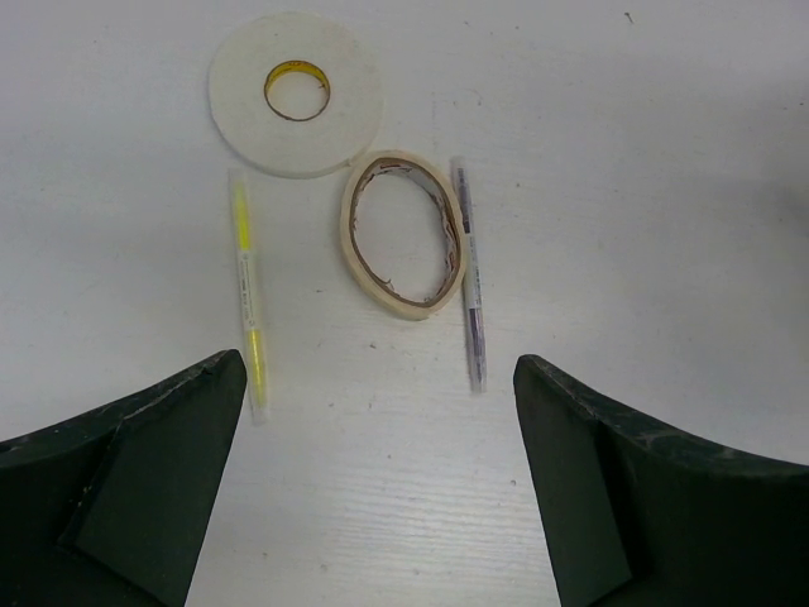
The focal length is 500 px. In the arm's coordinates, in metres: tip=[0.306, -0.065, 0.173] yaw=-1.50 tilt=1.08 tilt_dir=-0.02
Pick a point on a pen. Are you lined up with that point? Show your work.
Pen: pixel (475, 342)
Spot straight below the gripper: (343, 382)
Error right in the image ≈ 0.082 m
Error up in the image ≈ 0.026 m
Image right, in the arm's axes = (cos(yaw), sin(yaw)) = (cos(-1.50), sin(-1.50)) = (0.071, -0.997)
Image up, in the arm's axes = (-sin(yaw), cos(yaw)) = (0.997, 0.071)
Move = error right × image right + error up × image up = 0.082 × (0.071, -0.997) + 0.026 × (0.997, 0.071) = (0.032, -0.080) m
New position = tip + move = (0.306, -0.065) + (0.032, -0.080) = (0.338, -0.145) m
Distance to move = √(0.032² + (-0.080)²) = 0.086 m
Lined up (within 0.02 m)? 0.086 ≥ 0.02, so no
